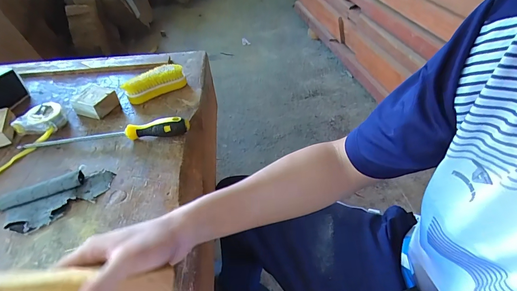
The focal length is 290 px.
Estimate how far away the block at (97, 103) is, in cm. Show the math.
Edge pixels: (70, 101), (119, 101)
Real span across the line of sight ~ 9.7 cm
Apparent span = 119 - 70 = 49 px
Distance from the camera = focal length * real span / apparent span = 290 * 9.7 / 49 = 57.4 cm
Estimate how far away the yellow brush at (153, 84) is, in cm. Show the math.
Edge pixels: (125, 94), (183, 71)
Real span across the line of sight ~ 12.9 cm
Apparent span = sqrt((183 - 125)**2 + (94 - 71)**2) = 62 px
Distance from the camera = focal length * real span / apparent span = 290 * 12.9 / 62 = 60.3 cm
